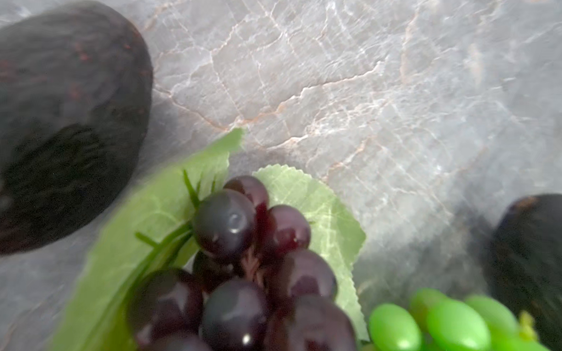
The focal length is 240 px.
Input: Has the surface at x=226, y=86 got more than 25 centimetres of space between it and the camera? Yes or no?
Output: no
Input: Say how far the surface at x=18, y=244 is from the surface at x=486, y=137. I need it in centimeters.
Output: 23.0 centimetres
Input: Farther one, the surface at x=18, y=244 or the surface at x=447, y=266?
Output: the surface at x=447, y=266
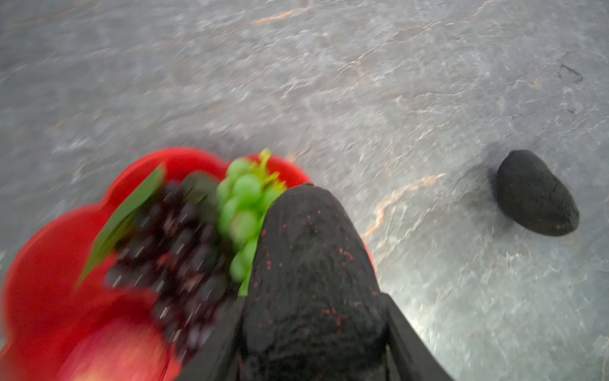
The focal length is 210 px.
Input: Has the surface at x=479, y=297 got more than 10 centimetres of space between it and the camera? Yes or no?
Output: yes
Input: Say how far the surface at x=299, y=285 is from the surface at x=354, y=16. I need it in centimeters.
Output: 34.6 centimetres
Input: Farther one, the surface at x=299, y=285 or the surface at x=390, y=88?
Output: the surface at x=390, y=88
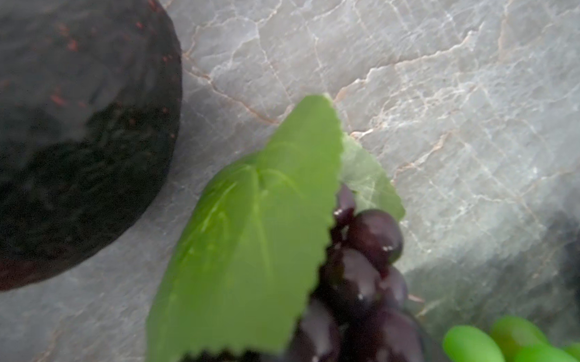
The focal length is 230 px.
Input: Has the surface at x=100, y=220 got more than 10 centimetres of space between it and the camera? Yes or no?
Output: no
Input: Say how far the surface at x=436, y=281 is from the surface at x=385, y=98. I need it in centimeters.
Output: 8.1 centimetres
Input: Farther one, the surface at x=146, y=140 or the surface at x=427, y=255?
Output: the surface at x=427, y=255
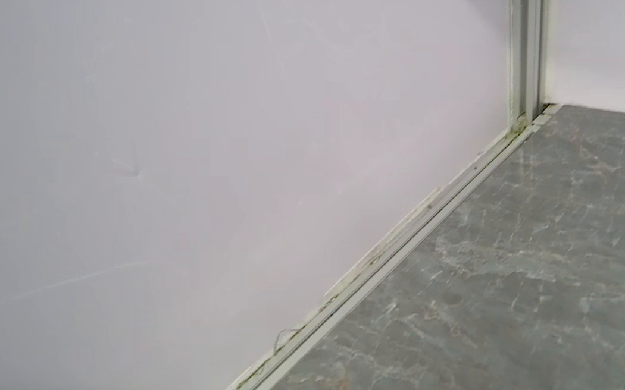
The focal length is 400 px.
Input: Has the surface at x=113, y=16 got more than 40 centimetres of space between it and the camera? Yes or no?
Output: no
Input: Say how far the surface at x=242, y=60 is from the surface at x=113, y=16. I need it in centimeters.
Output: 6.9 centimetres
Input: Farther one, the surface at x=501, y=18 or the surface at x=434, y=364?
Output: the surface at x=501, y=18
